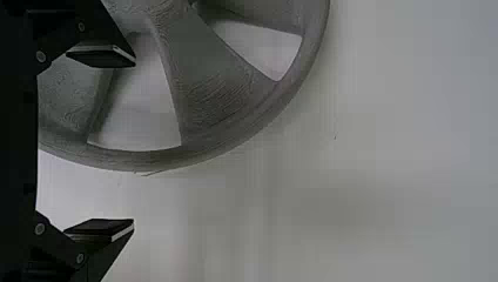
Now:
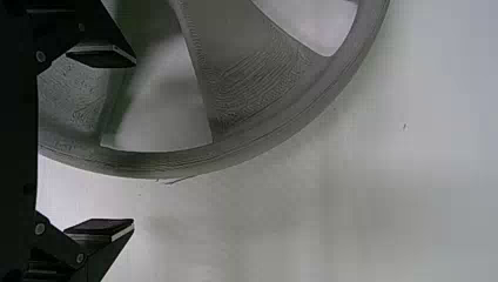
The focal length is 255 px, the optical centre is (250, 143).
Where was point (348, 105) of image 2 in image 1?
[291, 118]
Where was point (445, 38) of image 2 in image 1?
[369, 68]
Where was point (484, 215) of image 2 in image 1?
[389, 207]
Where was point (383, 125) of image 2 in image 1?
[317, 135]
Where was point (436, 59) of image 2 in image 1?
[361, 85]
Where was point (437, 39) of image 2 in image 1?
[363, 69]
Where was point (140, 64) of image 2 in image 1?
[121, 79]
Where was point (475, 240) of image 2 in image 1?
[381, 225]
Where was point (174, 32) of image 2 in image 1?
[150, 54]
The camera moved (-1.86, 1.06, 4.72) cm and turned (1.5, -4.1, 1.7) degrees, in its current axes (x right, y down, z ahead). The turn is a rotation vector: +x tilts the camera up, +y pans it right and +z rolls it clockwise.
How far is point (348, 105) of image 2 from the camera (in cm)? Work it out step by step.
In image 1: (291, 118)
Lens distortion: small
Without the rotation = (291, 118) rotated by (-1.5, 4.1, -1.7) degrees = (309, 123)
Parallax in x = 309 − 348 = -39 px
Pixels from centre = 309 − 250 = 59 px
Depth = (focal length × move right − pixels from centre × move ahead) ÷ parallax = (255 × (-1.86) − 59 × 4.72) ÷ (-39) = (-474.3 − 278.48) ÷ (-39) = -752.78 ÷ (-39) = 19.3 cm
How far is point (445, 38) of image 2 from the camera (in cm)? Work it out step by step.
In image 1: (369, 68)
Lens distortion: small
Without the rotation = (369, 68) rotated by (-1.5, 4.1, -1.7) degrees = (389, 69)
Parallax in x = 389 − 445 = -56 px
Pixels from centre = 389 − 250 = 139 px
Depth = (focal length × move right − pixels from centre × move ahead) ÷ parallax = (255 × (-1.86) − 139 × 4.72) ÷ (-56) = (-474.3 − 656.08) ÷ (-56) = -1130.38 ÷ (-56) = 20.2 cm
